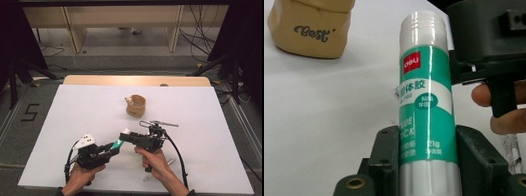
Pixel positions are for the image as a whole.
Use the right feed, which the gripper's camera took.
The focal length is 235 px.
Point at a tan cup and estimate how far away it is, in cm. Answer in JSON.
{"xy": [312, 25], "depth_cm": 23.3}
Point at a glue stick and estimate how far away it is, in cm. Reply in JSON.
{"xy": [425, 114], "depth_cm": 8.5}
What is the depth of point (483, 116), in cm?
31.0
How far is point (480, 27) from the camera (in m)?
0.09
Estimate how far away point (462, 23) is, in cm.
9.2
